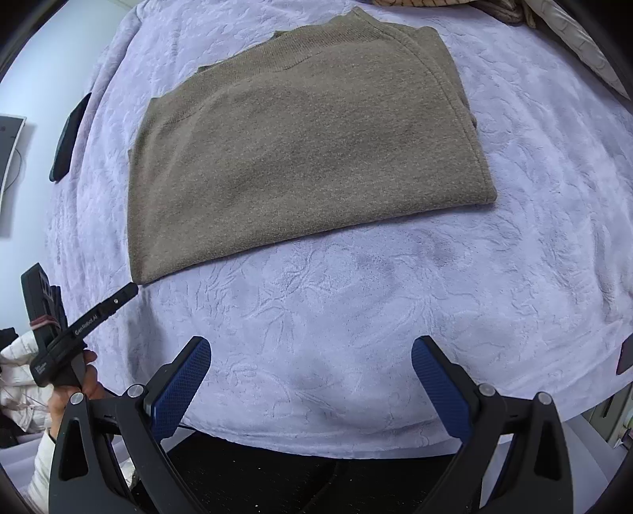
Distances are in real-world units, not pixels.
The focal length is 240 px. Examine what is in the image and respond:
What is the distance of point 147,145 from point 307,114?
24.6 cm

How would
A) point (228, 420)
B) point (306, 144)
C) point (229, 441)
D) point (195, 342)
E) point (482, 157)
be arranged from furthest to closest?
point (229, 441) > point (228, 420) > point (306, 144) > point (482, 157) > point (195, 342)

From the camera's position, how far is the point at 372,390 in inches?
7.29

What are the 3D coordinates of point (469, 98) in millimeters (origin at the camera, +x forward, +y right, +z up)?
(162, 163, 176)

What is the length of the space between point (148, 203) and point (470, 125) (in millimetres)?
370

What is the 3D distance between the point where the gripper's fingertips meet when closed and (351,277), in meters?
0.08

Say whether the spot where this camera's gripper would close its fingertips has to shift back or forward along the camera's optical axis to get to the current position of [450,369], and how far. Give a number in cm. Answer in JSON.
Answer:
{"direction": "back", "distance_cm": 5.5}

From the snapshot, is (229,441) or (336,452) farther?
(229,441)

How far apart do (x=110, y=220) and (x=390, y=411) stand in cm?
50.1

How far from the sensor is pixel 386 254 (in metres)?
0.19

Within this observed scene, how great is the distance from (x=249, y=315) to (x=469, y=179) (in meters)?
0.23

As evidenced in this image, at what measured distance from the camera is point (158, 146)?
253 millimetres

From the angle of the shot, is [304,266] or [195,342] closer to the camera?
[195,342]

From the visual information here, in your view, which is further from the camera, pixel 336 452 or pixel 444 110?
pixel 336 452

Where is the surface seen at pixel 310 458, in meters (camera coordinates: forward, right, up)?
(0.236, -0.001, -0.237)

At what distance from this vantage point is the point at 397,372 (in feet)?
0.59

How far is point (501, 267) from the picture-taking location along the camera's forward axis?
15.7 centimetres

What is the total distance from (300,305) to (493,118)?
271 millimetres

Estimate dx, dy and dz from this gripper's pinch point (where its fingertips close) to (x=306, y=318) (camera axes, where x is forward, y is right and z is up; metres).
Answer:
(0.078, -0.006, -0.006)

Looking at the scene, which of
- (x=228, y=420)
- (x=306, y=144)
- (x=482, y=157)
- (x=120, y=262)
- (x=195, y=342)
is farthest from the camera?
(x=120, y=262)

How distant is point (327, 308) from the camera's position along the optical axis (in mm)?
203

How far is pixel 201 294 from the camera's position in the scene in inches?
9.67

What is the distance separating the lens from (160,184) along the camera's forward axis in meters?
0.25

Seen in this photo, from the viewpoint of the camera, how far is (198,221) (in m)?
0.24

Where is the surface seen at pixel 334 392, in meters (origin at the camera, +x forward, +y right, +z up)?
(0.193, 0.021, -0.108)

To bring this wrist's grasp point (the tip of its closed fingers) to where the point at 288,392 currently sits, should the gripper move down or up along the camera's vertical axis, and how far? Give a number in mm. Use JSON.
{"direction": "down", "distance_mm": 78}
